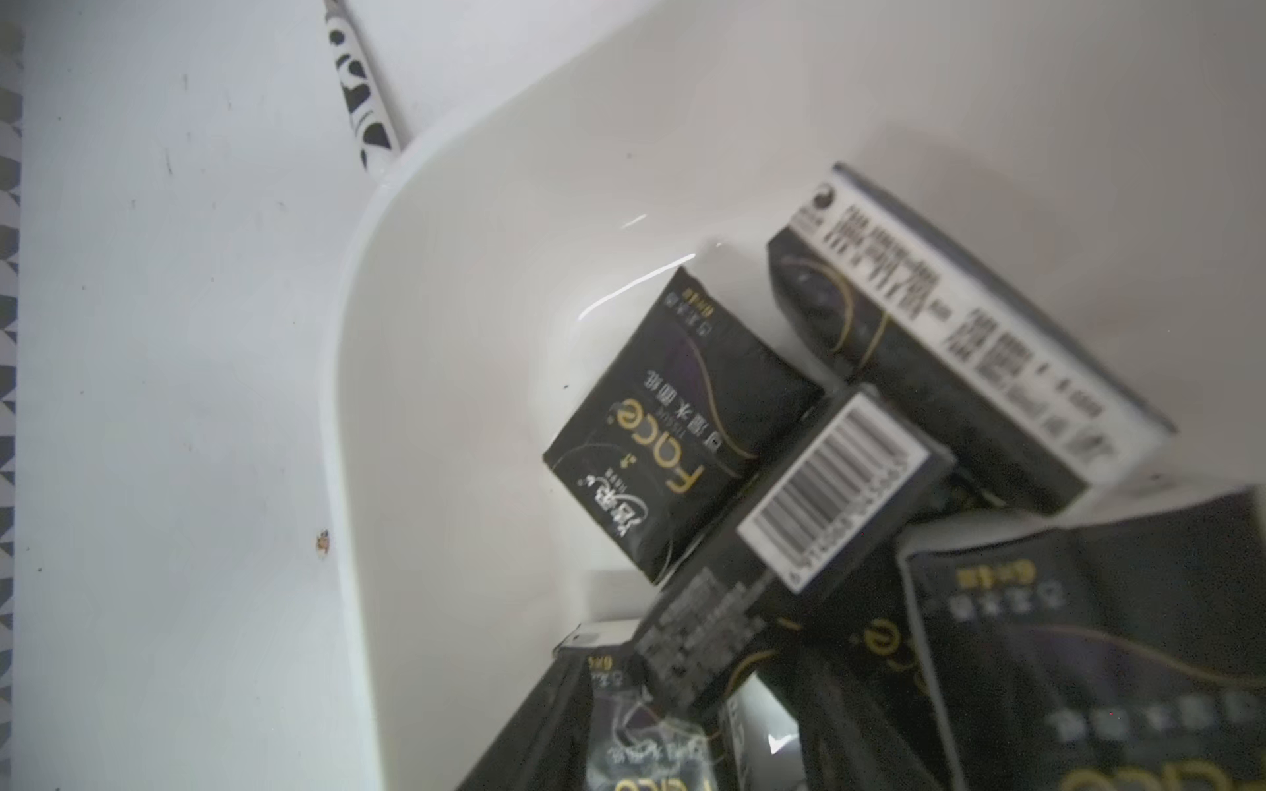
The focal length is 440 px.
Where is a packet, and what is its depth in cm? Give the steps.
Position in the image: (665, 438)
Edges: (591, 515), (750, 332)
Size in the image = √((750 - 591)² + (515 - 332)²) = 242 px
Actual size ≈ 5.7 cm
Distance = focal length · actual size / size in the image = 440 · 5.7 / 242 = 10.4 cm
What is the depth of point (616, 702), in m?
0.099
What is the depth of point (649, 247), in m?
0.125
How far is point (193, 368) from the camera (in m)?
0.221
